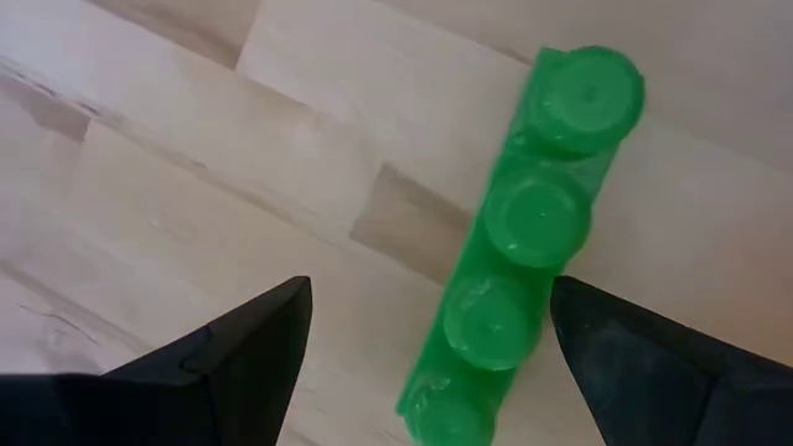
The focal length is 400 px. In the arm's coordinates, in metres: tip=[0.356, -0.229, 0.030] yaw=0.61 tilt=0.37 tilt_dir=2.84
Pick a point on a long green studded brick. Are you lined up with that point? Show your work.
Long green studded brick: pixel (582, 100)
Spot straight below the gripper: (451, 272)
Error right in the picture ≈ 0.036 m
Error up in the picture ≈ 0.050 m
Picture right, in the arm's axes = (cos(yaw), sin(yaw)) = (cos(0.61), sin(0.61)) = (0.820, 0.573)
Picture up, in the arm's axes = (-sin(yaw), cos(yaw)) = (-0.573, 0.820)
Move = error right × picture right + error up × picture up = 0.036 × (0.820, 0.573) + 0.050 × (-0.573, 0.820) = (0.001, 0.062) m
New position = tip + move = (0.356, -0.229) + (0.001, 0.062) = (0.357, -0.167) m
Length of the move = √(0.001² + 0.062²) = 0.062 m
Lined up (within 0.02 m)? 0.062 ≥ 0.02, so no
